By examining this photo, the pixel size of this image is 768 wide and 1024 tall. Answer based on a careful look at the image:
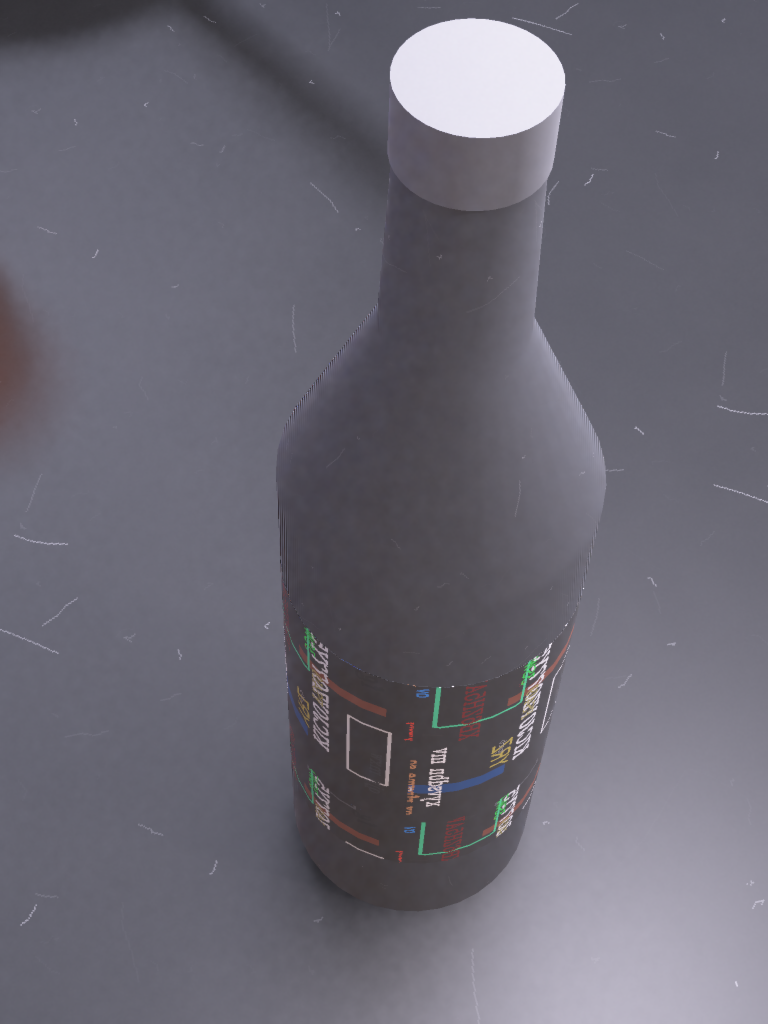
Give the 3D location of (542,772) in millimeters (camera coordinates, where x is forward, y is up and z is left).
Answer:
(531, -86, -52)

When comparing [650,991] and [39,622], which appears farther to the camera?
[39,622]

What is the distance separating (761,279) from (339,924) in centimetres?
31.8

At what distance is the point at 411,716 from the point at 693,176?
37.4 cm

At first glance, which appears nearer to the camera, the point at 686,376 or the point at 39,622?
the point at 39,622

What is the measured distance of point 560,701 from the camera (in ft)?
1.792

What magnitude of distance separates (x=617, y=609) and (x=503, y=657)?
0.201m

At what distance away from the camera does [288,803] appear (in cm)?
52.3

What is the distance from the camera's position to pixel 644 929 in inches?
19.79

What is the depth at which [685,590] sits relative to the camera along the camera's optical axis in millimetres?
572

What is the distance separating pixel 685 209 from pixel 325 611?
36.8 centimetres

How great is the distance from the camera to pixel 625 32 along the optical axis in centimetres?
73.8

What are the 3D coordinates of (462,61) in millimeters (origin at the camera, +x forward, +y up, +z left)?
(277, 77, -14)

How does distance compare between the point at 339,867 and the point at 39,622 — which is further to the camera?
the point at 39,622

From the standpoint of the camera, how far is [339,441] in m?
0.341

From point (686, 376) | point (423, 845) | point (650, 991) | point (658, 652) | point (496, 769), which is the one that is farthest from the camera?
point (686, 376)

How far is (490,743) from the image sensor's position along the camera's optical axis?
41.2 centimetres

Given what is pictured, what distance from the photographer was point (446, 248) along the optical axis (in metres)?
0.290

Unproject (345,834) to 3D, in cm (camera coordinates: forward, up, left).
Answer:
(46.9, -9.4, 1.1)

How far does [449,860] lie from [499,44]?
26.6 centimetres

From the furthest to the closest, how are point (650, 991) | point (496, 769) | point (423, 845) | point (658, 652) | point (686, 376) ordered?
point (686, 376) > point (658, 652) > point (650, 991) > point (423, 845) > point (496, 769)

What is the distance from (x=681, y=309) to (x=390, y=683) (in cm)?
31.4

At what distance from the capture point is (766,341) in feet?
2.091
